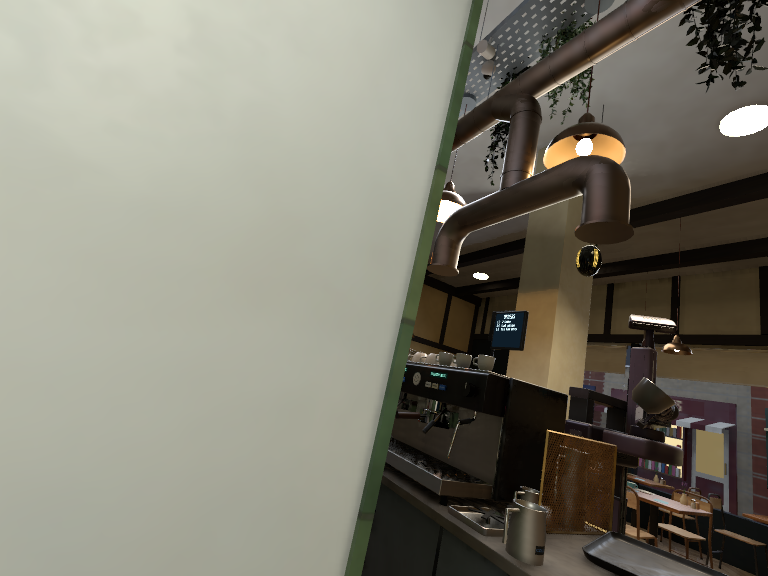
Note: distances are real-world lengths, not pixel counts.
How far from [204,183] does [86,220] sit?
0.212ft

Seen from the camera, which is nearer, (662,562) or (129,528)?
(129,528)

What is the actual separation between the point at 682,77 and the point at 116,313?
163.68 inches

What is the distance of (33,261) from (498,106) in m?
1.808

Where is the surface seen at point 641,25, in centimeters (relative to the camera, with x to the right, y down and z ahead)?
(84.3, -85.9, 119.8)

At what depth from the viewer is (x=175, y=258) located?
21.7cm

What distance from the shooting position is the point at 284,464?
0.235 m

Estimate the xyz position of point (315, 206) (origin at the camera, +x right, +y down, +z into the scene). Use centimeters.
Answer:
(-5.0, -5.9, 26.5)

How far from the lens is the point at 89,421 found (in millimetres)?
190

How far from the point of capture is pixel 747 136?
3361 mm

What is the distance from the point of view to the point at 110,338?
0.649 feet

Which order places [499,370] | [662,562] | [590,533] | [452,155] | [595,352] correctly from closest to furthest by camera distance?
[662,562]
[590,533]
[452,155]
[595,352]
[499,370]

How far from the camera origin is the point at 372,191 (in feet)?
0.952

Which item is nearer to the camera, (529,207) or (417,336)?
(529,207)

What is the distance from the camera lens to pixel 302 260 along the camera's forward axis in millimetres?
256

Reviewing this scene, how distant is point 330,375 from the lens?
257 millimetres

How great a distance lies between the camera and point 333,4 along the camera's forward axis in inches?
11.44

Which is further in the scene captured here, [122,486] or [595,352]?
[595,352]

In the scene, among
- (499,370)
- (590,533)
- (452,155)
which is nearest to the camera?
(590,533)

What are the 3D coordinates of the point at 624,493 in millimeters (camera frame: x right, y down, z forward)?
(1285, 1098, 1955)

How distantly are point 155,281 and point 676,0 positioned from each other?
1612 mm

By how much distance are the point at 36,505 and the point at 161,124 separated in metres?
0.211

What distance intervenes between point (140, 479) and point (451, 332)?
9797mm
